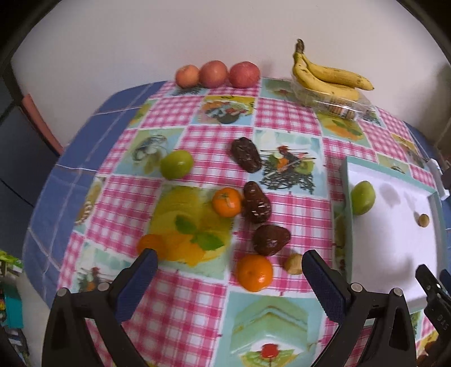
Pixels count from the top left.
The side of the image the green fruit near (x=177, y=164) must move toward to reach the small brown fruit near (x=293, y=263) is the right.
direction to move the orange near (x=254, y=272) to reach the green fruit near (x=177, y=164), left or right: left
In terms of distance from the viewer, the green fruit near (x=177, y=164) is, compared with the orange near (x=254, y=272), farther.
Looking at the image, the small brown fruit near (x=293, y=263) is positioned relative to the green fruit near (x=177, y=164) in this vertical direction: down.
